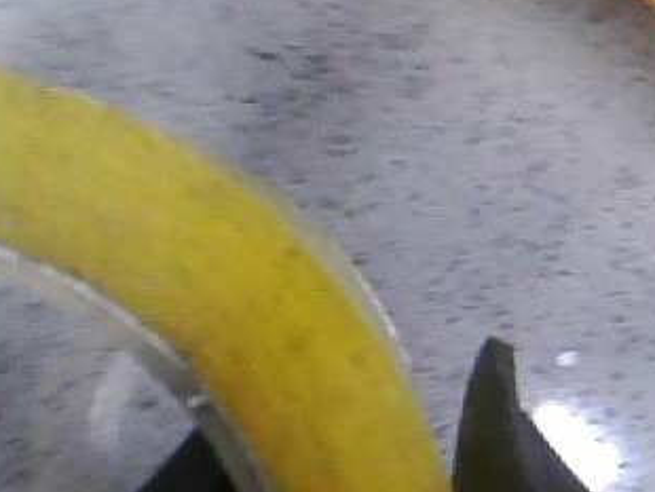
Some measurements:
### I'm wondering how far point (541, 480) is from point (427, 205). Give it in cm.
A string stretched from point (427, 205) to point (541, 480) would measure 14.5 centimeters.

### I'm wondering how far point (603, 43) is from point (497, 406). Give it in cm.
A string stretched from point (497, 406) to point (603, 43) would measure 15.0 centimeters.

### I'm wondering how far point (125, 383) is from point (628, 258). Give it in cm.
A string stretched from point (628, 258) to point (125, 383) would measure 11.8 centimeters.

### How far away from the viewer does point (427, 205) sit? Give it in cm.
From the lens, point (427, 205) is about 23.9 centimeters away.

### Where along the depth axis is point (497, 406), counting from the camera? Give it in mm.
Point (497, 406) appears at a camera distance of 115 millimeters.

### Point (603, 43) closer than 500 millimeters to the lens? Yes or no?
yes

